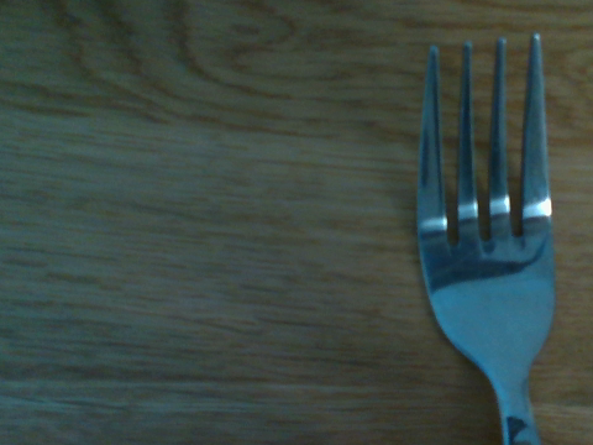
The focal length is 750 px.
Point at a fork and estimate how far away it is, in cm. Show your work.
Pixel: (491, 289)
Edge pixels: (425, 278), (553, 271)
Apparent size = √((553 - 425)² + (278 - 271)²) = 128 px
Physical size ≈ 2.6 cm
Distance = focal length · physical size / apparent size = 750 · 2.6 / 128 = 15.2 cm
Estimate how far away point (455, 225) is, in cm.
15.7
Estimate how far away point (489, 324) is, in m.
0.15
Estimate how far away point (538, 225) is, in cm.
15.5
